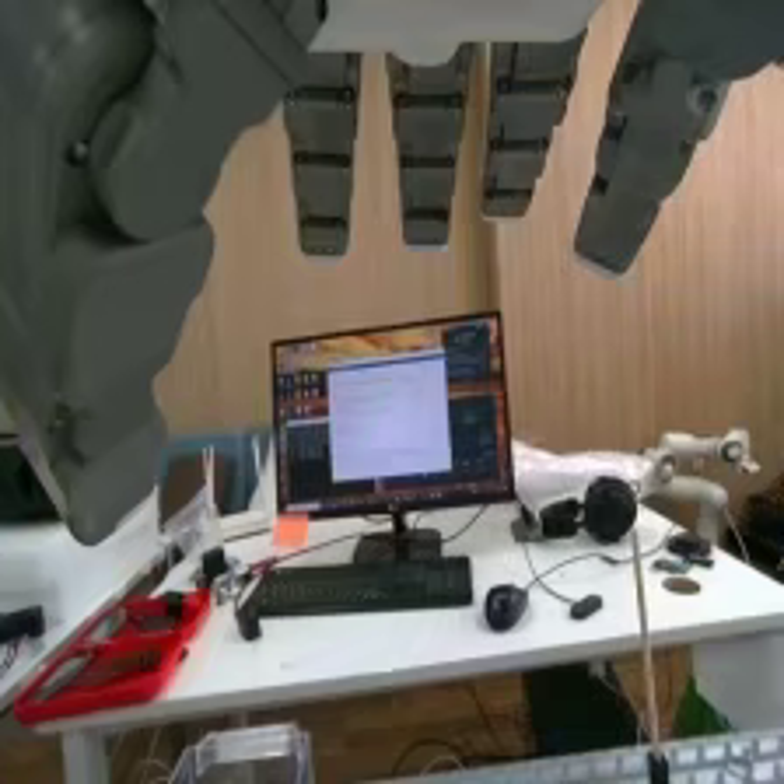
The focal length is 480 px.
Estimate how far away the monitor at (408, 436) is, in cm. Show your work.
Real size ≈ 52.0 cm
Edges: (278, 447), (508, 429)
Size in pixels = √((508 - 278)² + (447 - 429)²) = 231 px
Depth = focal length · real size / size in pixels = 480 · 52.0 / 231 = 108.1 cm
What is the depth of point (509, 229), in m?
2.529
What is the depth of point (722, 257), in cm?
268.9
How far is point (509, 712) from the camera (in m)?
1.767
